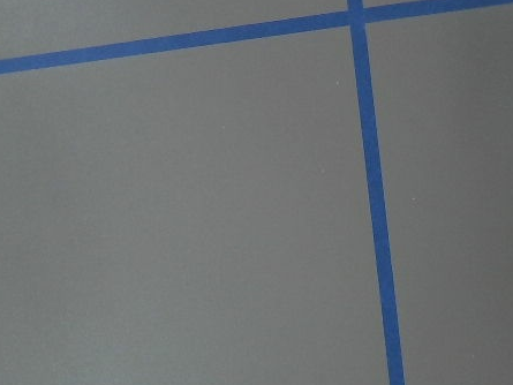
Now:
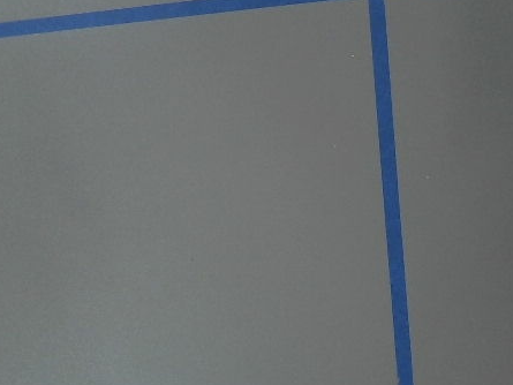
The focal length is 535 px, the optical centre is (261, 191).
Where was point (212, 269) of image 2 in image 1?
[208, 292]
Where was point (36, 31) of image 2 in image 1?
[31, 67]
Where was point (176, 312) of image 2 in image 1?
[175, 335]
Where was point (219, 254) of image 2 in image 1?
[215, 277]
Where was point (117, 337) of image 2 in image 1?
[117, 361]
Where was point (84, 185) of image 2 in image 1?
[82, 214]
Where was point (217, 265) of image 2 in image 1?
[213, 288]
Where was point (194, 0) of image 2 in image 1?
[183, 34]
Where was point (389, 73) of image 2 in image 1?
[372, 98]
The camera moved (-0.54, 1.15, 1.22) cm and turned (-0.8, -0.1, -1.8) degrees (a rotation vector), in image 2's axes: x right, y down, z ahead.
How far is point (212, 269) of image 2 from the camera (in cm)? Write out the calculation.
Match in image 1: (208, 292)
Lens distortion: small
Corrected for the turn = (208, 292) rotated by (0.8, 0.1, 1.8) degrees = (206, 283)
Disparity in y = 283 - 269 = 14 px
Pixels from centre = 283 - 191 = 92 px
Depth = (focal length * move down - pixels from centre * move ahead) / disparity = (535 * 1.15 - 92 * 1.22) / 14 = (615.25 - 112.24) / 14 = 503.01 / 14 = 35.9 cm
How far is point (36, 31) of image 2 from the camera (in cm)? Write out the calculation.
Match in image 1: (31, 67)
Lens distortion: small
Corrected for the turn = (31, 67) rotated by (0.8, 0.1, 1.8) degrees = (35, 52)
Disparity in y = 52 - 31 = 21 px
Pixels from centre = 52 - 191 = -139 px
Depth = (focal length * move down - pixels from centre * move ahead) / disparity = (535 * 1.15 - (-139) * 1.22) / 21 = (615.25 - (-169.58)) / 21 = 784.83 / 21 = 37.4 cm
